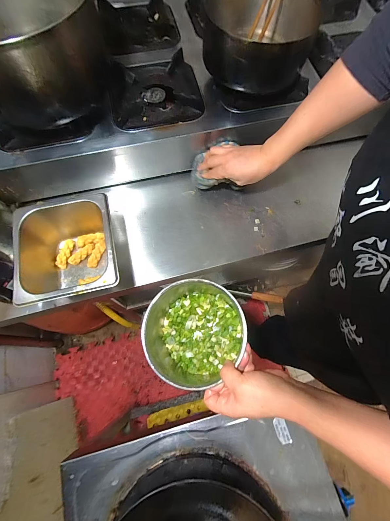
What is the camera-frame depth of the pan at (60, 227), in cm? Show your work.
Opposite edges: (64, 198), (64, 298)
True size across the view ≈ 18.3 cm
Apparent size = 298 - 198 = 100 px
Focal length ≈ 250 px
Distance from the camera = focal length · true size / apparent size = 250 · 18.3 / 100 = 45.8 cm
